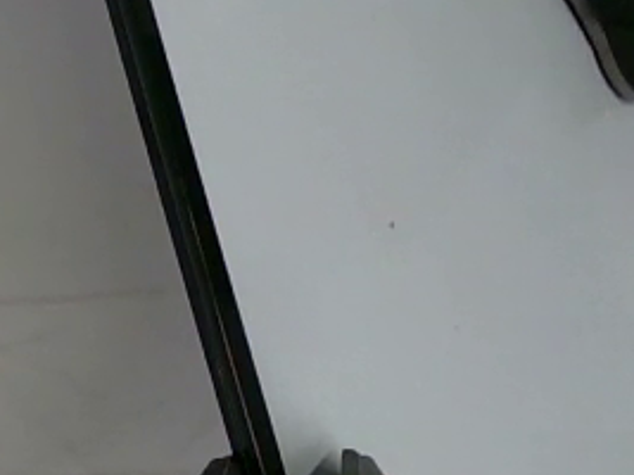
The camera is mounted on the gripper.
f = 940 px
Give the depth of the spot at pixel (231,241) relative to the camera. Give it in cm. A rough figure will do.
Answer: about 16 cm
How much farther from the viewer is the spot at pixel (502,255) than the spot at pixel (162,134)? Give it in cm. A rough figure will do.
Answer: about 5 cm
Need depth of the spot at pixel (404,314) from the camera. Give it in cm. A rough figure will do.
Answer: about 18 cm
